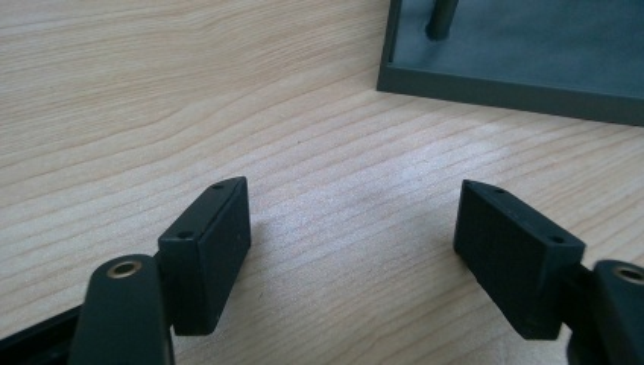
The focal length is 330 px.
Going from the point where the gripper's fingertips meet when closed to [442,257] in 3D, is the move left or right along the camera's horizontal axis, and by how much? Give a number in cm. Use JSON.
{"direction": "right", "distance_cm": 3.0}

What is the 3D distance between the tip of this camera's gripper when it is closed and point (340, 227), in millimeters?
8

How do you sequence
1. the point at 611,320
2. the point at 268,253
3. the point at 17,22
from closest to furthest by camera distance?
the point at 611,320
the point at 268,253
the point at 17,22

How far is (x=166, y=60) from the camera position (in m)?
0.150

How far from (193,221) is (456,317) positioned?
81mm

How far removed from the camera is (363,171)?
0.124 meters

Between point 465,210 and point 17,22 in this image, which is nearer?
point 465,210

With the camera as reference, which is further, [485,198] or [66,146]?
[66,146]

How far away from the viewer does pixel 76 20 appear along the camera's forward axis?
0.163 metres

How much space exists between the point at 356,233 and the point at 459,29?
0.319ft

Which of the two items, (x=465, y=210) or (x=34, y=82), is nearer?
(x=465, y=210)

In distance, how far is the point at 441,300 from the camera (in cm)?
10.3

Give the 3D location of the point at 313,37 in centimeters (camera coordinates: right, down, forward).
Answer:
(-0.4, -7.0, 15.8)

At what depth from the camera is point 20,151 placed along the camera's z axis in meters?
0.126

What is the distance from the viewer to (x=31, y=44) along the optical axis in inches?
6.06

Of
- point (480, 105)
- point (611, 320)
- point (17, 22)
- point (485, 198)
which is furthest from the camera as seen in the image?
point (17, 22)

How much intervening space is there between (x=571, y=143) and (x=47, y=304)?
19.4 cm

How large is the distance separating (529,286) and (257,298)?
7.4 centimetres

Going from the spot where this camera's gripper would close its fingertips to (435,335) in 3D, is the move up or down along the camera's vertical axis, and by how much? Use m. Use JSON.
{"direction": "down", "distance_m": 0.038}

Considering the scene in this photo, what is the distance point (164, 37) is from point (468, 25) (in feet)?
0.457

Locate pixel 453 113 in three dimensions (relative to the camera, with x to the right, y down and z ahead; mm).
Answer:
(54, -29, 137)

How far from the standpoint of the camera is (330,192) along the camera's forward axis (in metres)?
0.120

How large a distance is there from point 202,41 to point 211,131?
0.178ft

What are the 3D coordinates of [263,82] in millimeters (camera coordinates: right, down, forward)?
(-26, -44, 144)

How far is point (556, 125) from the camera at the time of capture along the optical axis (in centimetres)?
13.4

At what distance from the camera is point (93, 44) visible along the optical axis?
15.5 centimetres

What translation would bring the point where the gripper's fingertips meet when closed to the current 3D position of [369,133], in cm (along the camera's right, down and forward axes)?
(0.9, -2.7, 1.8)
